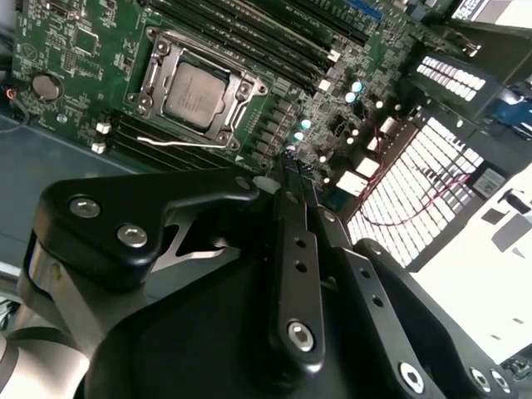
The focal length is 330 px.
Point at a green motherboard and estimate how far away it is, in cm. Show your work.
Pixel: (161, 85)
Endpoints: (18, 92), (394, 92)
Size in the image = 394 - 18 = 376 px
Real size ≈ 31.4 cm
Depth = focal length * real size / size in the image = 330 * 31.4 / 376 = 27.6 cm
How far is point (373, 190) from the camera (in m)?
0.275
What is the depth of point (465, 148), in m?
0.193
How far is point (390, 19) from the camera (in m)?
0.239
